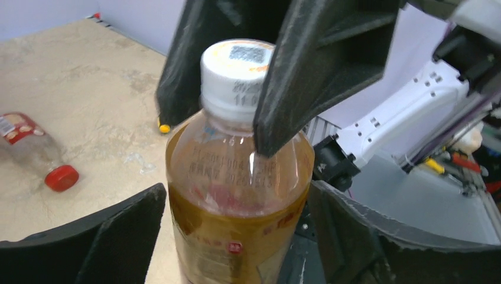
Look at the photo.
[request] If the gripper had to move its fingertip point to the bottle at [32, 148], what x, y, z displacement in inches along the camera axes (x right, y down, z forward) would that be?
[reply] (-12.7, -0.7, 8.8)
